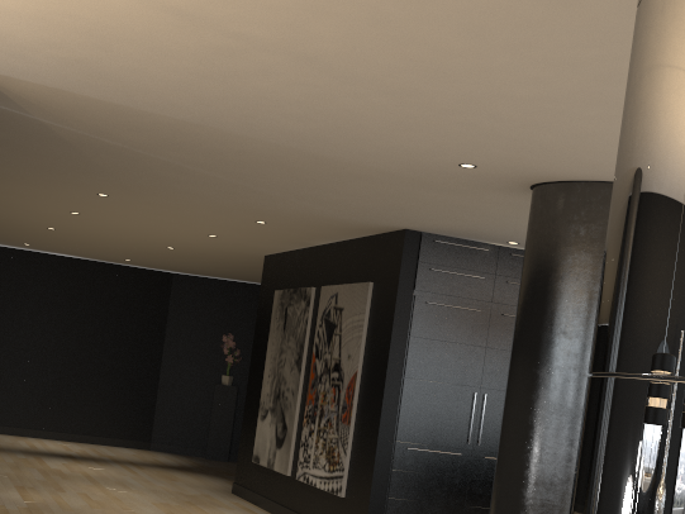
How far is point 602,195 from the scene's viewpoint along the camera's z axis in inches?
258

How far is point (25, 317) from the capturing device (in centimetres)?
1604

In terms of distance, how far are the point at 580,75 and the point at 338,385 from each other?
5.79 metres

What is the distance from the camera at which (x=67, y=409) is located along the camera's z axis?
1617 centimetres

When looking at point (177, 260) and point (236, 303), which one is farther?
point (236, 303)

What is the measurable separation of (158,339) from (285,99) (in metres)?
11.7

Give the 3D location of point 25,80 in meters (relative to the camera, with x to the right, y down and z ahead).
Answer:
(-1.61, -0.90, 5.69)

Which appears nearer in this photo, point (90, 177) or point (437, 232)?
point (90, 177)

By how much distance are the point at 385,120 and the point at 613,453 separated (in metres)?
4.18

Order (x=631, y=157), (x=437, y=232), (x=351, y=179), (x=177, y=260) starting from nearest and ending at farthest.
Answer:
(x=631, y=157) → (x=351, y=179) → (x=437, y=232) → (x=177, y=260)

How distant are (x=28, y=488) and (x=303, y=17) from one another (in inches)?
295

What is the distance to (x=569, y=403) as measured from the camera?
253 inches

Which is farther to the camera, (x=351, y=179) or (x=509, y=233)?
(x=509, y=233)

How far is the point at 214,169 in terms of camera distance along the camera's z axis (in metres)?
7.61

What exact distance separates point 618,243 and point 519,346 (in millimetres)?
5028

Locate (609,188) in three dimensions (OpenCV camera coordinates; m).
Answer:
(1.49, -0.37, 6.54)

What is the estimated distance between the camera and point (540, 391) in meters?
6.53

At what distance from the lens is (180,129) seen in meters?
6.47

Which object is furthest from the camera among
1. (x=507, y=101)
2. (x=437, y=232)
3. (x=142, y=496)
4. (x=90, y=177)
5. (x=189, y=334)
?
(x=189, y=334)

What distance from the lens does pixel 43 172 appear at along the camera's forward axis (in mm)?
8659

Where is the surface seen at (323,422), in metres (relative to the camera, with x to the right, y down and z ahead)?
(-0.17, 1.51, 10.18)

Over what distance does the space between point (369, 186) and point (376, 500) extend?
2.87 m

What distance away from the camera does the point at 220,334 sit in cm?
1689
